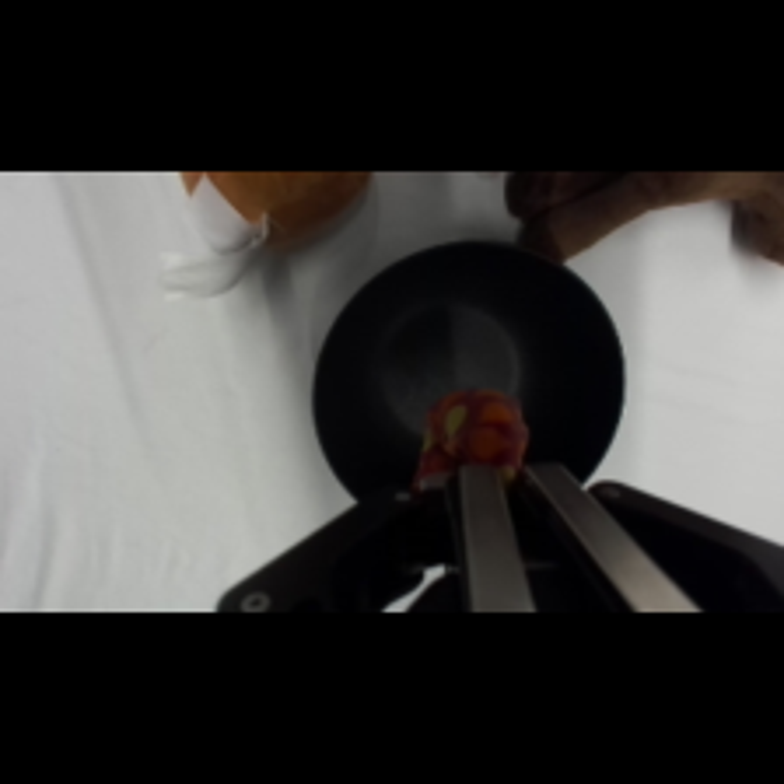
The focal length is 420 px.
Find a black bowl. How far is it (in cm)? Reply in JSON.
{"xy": [446, 320], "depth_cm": 27.6}
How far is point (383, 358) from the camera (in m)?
0.280
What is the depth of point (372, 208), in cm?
25.8
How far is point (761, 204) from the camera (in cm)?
24.3
